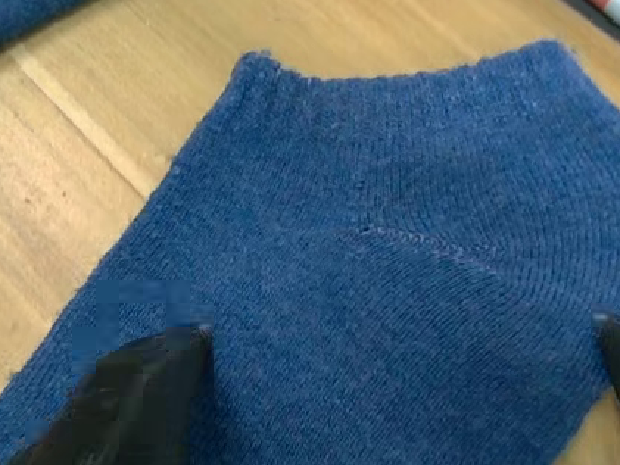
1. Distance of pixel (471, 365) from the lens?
9.6 cm
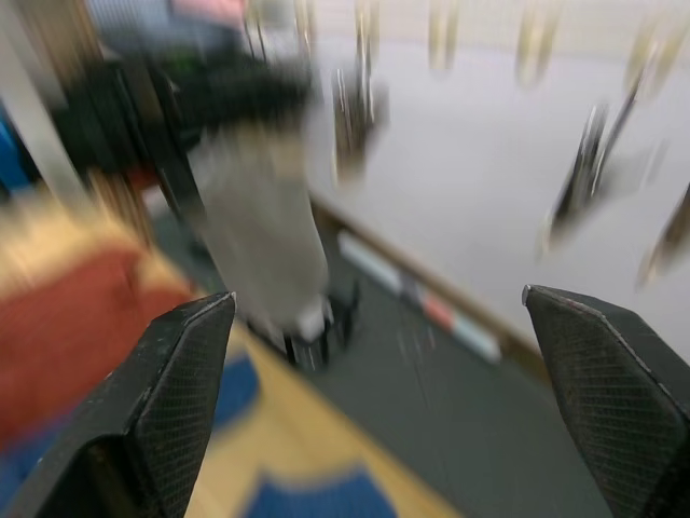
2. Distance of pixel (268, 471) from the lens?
29.2 cm
